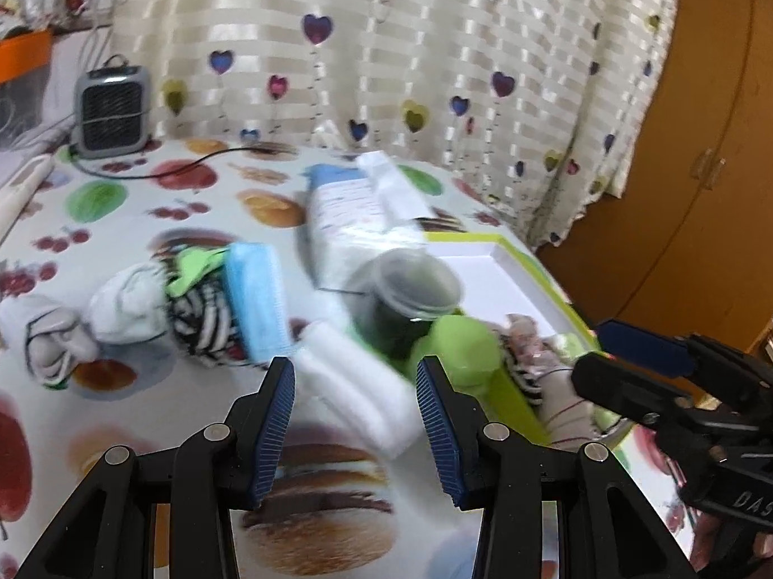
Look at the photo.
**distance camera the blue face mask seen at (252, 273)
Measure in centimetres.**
About 22.7 cm.

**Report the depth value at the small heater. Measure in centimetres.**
About 34.1 cm.

